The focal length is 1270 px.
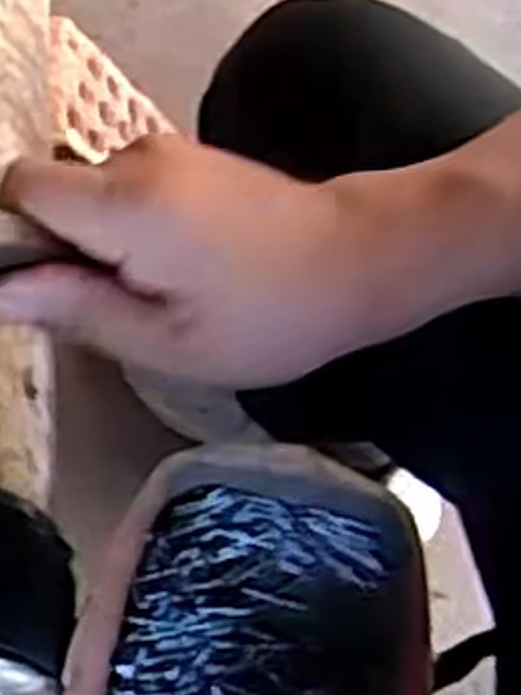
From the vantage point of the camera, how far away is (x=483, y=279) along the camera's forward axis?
435 millimetres

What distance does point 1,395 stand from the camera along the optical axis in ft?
1.60

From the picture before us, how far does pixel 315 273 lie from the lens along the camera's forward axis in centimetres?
40.9

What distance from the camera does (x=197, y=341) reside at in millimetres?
396

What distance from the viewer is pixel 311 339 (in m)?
0.41

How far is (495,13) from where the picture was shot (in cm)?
115.9

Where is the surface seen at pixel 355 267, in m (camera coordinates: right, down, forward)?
(0.031, -0.026, 0.415)

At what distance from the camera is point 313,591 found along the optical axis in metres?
0.58

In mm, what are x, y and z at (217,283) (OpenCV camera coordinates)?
(-13, -20, 395)

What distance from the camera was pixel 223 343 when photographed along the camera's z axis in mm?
400

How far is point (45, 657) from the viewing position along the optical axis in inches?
18.76

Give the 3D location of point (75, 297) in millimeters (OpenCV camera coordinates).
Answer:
(-56, -15, 386)

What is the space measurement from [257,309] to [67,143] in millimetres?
469
